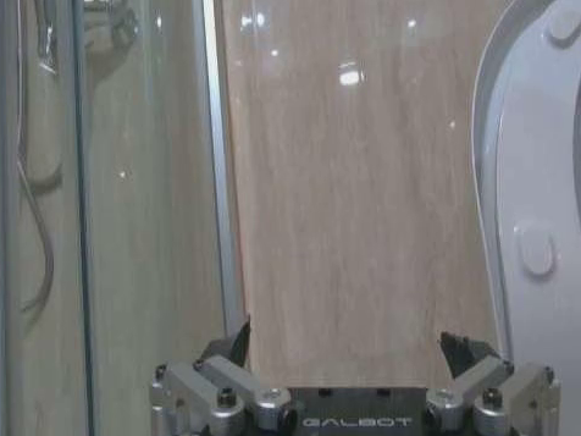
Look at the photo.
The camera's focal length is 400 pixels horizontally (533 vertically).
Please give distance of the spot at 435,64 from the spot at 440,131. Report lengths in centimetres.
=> 10.2 centimetres.
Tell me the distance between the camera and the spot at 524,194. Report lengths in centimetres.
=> 37.8 centimetres.
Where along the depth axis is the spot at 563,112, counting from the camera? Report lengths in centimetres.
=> 38.3 centimetres.
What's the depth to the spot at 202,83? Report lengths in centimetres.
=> 77.8 centimetres.
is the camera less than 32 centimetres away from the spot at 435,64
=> No.
